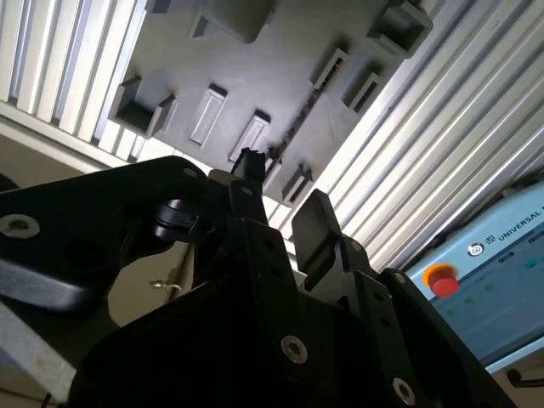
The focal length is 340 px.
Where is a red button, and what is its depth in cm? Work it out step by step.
Pixel: (443, 282)
Opposite edges: (437, 270), (448, 295)
Size in pixels = √((448 - 437)² + (295 - 270)²) = 27 px
Real size ≈ 2.9 cm
Depth = focal length × real size / size in pixels = 340 × 2.9 / 27 = 36.5 cm
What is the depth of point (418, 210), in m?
0.375
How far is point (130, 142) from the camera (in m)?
0.340
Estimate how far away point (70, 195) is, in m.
0.076
